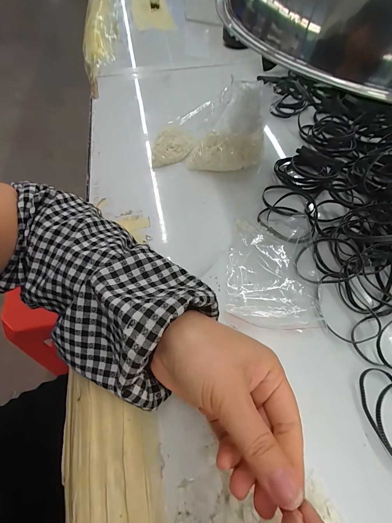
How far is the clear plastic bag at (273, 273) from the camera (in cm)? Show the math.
Opposite edges: (280, 220), (280, 329)
True size ≈ 11.2 cm
Apparent size = 329 - 220 = 109 px
Focal length ≈ 260 px
Distance from the camera = focal length × true size / apparent size = 260 × 11.2 / 109 = 26.7 cm
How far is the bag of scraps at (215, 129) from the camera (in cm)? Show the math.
Opposite edges: (153, 143), (263, 143)
True size ≈ 14.4 cm
Apparent size = 263 - 153 = 110 px
Distance from the camera = focal length × true size / apparent size = 260 × 14.4 / 110 = 34.0 cm
